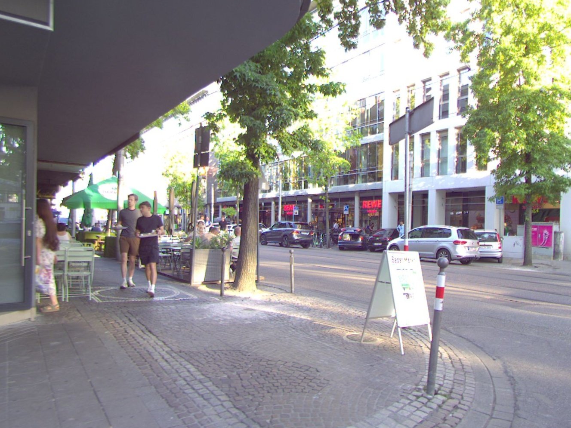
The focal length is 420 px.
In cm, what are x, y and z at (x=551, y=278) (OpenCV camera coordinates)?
(775, 181, 1216)

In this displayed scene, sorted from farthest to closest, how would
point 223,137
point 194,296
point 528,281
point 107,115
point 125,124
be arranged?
point 223,137
point 528,281
point 125,124
point 107,115
point 194,296

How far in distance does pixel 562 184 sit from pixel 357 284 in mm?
12874

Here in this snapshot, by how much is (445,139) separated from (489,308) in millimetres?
21281

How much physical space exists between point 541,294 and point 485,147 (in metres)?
12.3

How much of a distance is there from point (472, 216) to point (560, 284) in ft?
62.1

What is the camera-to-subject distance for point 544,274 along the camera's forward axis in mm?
13175

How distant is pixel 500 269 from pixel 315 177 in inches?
716

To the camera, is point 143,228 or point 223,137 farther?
point 223,137

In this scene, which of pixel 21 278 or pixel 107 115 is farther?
pixel 107 115

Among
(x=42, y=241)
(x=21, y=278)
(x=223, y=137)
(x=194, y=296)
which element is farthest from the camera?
(x=223, y=137)

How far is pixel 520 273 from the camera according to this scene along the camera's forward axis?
13.1m

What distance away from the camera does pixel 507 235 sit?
885 inches

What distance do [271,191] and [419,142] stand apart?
61.7ft

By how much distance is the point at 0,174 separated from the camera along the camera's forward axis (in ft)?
17.6

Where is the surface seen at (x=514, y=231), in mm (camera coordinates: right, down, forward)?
(12093, 898, 22199)

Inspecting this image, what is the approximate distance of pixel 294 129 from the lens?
9648 millimetres

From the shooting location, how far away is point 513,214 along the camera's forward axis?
87.1 ft

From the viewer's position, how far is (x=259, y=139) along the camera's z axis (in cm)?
901

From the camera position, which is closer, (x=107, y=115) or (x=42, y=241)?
(x=42, y=241)

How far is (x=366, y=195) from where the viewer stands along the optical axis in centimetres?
3748

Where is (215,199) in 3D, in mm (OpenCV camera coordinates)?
(-9517, -1889, 58118)

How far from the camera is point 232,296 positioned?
8.02 meters
